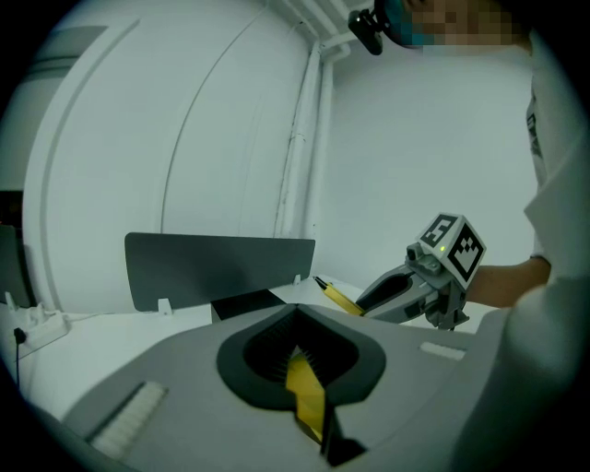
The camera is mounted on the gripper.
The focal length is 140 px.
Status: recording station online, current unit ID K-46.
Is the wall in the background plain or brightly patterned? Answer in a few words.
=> Plain and pale
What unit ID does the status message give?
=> The unit ID is K-46.
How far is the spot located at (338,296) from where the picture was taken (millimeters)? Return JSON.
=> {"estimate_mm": 172}
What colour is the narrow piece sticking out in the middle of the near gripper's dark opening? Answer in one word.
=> Yellow
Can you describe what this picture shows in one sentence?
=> A wide-angle view from a grey gripper shows a pale room with a white table, a low dark panel, and a person at the right beside another gripper device with black-and-white square markers.
